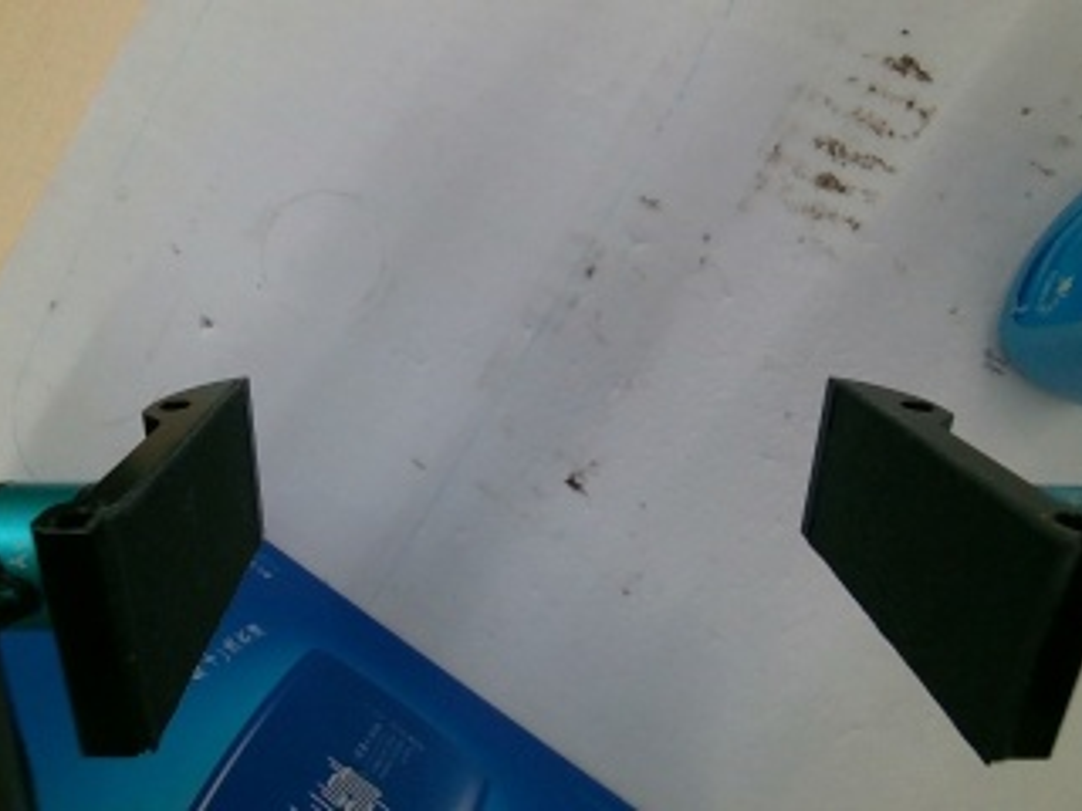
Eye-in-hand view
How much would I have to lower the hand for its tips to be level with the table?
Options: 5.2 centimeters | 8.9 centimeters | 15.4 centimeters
15.4 centimeters
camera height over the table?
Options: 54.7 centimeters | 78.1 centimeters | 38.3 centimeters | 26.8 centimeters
26.8 centimeters
